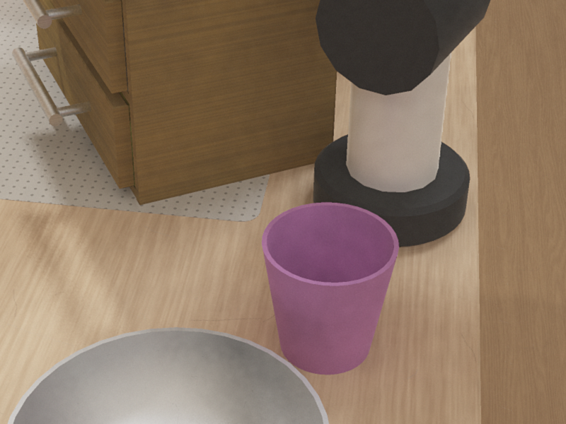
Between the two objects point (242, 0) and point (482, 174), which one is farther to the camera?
point (482, 174)

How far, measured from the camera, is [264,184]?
0.911m

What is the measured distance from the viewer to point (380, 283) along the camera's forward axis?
2.286ft

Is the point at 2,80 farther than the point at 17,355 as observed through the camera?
Yes

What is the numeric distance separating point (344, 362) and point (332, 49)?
0.212 meters

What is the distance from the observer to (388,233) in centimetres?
72.4

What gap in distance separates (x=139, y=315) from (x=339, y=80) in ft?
1.178

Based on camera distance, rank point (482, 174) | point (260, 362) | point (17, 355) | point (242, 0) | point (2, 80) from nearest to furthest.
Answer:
point (260, 362) < point (17, 355) < point (242, 0) < point (2, 80) < point (482, 174)

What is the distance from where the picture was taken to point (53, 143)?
954 millimetres

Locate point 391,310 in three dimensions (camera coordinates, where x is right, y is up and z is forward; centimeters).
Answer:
(7.4, -6.8, 79.1)

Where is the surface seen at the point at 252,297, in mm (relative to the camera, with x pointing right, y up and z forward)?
(-21, -59, 800)

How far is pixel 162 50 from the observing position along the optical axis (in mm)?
819

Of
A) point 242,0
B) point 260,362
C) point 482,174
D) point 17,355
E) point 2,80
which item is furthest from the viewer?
point 482,174

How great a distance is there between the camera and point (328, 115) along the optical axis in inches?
36.04

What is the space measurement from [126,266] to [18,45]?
1.177ft

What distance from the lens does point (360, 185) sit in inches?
33.52

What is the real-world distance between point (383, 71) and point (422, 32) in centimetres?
4.3

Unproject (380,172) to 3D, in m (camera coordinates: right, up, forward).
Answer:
(0.071, 0.029, 0.838)

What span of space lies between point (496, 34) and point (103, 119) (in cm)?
176.8

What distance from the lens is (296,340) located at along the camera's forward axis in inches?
28.54

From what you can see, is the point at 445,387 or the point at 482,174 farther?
the point at 482,174

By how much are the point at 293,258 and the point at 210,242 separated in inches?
4.46

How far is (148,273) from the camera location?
819 mm
